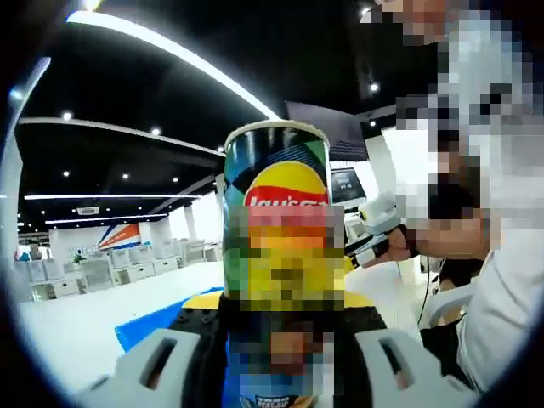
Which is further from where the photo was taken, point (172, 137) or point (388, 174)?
point (388, 174)

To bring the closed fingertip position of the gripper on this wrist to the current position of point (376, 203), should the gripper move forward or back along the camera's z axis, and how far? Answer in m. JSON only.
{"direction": "forward", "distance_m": 0.172}

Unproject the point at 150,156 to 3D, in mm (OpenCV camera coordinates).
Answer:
(-2690, -1060, 2950)

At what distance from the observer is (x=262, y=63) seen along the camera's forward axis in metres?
1.755

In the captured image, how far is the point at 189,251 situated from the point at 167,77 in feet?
8.283

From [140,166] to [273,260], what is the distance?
4417 millimetres

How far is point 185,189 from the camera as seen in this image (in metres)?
5.071

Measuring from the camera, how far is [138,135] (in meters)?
2.221

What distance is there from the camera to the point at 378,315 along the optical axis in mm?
64

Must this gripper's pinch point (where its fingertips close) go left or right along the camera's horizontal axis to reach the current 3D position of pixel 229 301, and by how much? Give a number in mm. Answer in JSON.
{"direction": "left", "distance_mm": 23}

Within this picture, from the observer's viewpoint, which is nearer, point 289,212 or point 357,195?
point 289,212

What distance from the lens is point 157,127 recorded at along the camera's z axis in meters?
2.250

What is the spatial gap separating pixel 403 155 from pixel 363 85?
2.027 metres

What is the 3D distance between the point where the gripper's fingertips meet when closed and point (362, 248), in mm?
226

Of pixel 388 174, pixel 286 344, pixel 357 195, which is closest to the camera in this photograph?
pixel 286 344

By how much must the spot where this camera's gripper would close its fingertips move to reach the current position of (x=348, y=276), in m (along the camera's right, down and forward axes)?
(0.178, 0.121, 0.271)

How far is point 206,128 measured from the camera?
2.815m

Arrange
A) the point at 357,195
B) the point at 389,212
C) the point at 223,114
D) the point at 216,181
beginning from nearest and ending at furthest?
1. the point at 389,212
2. the point at 357,195
3. the point at 223,114
4. the point at 216,181

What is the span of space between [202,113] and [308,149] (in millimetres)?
3012

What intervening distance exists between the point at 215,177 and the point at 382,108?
466.5 centimetres

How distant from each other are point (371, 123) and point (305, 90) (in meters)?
2.030

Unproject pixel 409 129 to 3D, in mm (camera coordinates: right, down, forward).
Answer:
(3145, -1860, 3130)

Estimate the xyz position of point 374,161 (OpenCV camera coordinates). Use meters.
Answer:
(2.386, -1.143, 3.871)

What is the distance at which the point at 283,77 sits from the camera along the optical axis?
209.0 cm

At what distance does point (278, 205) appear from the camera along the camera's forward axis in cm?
8.7

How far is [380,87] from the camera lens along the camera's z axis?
2.333 metres

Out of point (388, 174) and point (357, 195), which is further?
point (388, 174)
